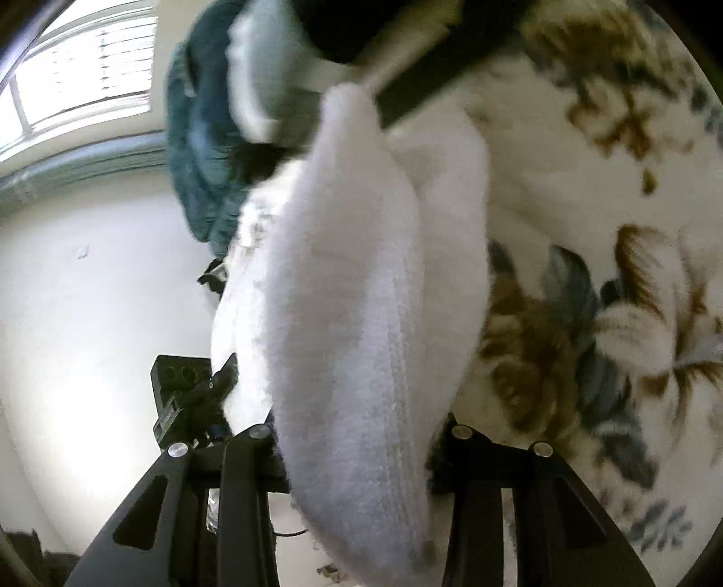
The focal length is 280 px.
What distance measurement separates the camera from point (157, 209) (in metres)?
1.588

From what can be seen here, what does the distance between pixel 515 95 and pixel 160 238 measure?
208.2 cm

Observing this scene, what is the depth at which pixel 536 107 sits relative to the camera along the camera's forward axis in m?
0.102

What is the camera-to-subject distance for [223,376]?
244 mm

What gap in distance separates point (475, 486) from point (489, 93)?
7.94 inches

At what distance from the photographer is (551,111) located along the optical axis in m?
0.095

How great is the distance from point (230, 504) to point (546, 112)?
0.702 ft

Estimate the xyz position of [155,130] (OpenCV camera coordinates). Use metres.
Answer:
(-1.241, -1.077, 1.061)

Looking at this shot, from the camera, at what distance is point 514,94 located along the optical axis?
0.356ft

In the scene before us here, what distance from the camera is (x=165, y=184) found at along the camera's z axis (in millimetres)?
1467

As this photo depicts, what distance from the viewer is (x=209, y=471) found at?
2.54 inches

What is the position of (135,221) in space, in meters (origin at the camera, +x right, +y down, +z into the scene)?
(-1.596, -0.614, 1.416)

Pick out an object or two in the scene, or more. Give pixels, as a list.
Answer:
- teal knit [199, 149]

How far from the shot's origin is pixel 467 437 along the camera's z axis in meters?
0.077

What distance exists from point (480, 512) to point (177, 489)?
77 millimetres
